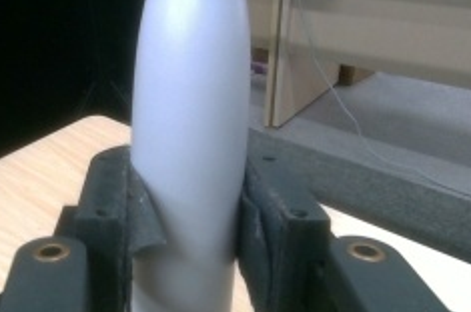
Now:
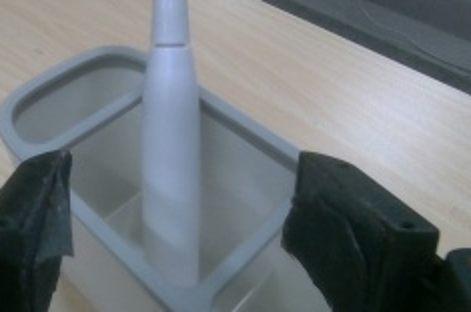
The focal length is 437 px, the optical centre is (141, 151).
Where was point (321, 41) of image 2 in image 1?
hidden
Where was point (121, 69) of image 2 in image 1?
hidden
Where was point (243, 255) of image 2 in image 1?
out of view
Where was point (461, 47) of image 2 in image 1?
out of view
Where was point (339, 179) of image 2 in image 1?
on the gripper
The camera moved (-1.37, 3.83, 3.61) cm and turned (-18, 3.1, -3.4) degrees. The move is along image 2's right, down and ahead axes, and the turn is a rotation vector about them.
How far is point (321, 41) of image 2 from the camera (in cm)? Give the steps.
Same point in image 1: hidden, so can't triangulate
Depth by eye ≈ 39.0 cm
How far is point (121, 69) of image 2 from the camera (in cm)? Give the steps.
Same point in image 1: hidden, so can't triangulate
Depth by eye ≈ 20.3 cm
